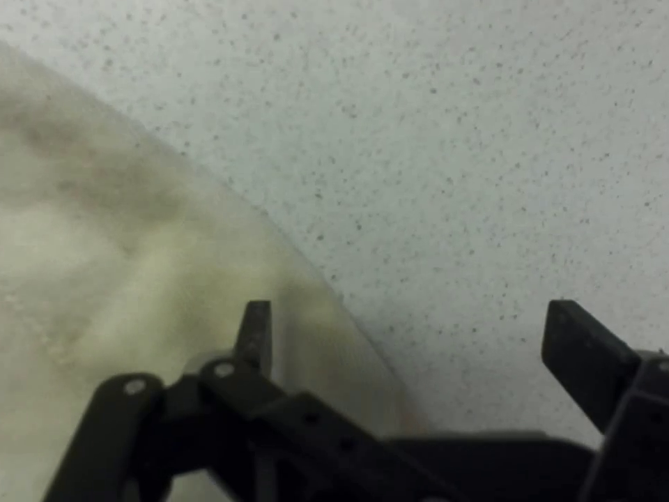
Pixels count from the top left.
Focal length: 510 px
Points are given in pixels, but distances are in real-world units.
Operator: What's the length of the vector from point [610, 360] to point [16, 100]?
Robot: approx. 19 cm
Operator: Can you measure point [116, 223] to point [504, 444]?
Robot: approx. 15 cm
Operator: From the camera's point of view, is point [16, 100] more than 40 cm away?
Robot: nope
Operator: Point [419, 352] from point [362, 460], distance?
Robot: approx. 16 cm
Operator: I wonder if point [610, 360] is further away from the camera than point [362, 460].
Robot: yep
Operator: Is point [419, 352] less than 37 cm away from where the picture was taken?
Robot: yep
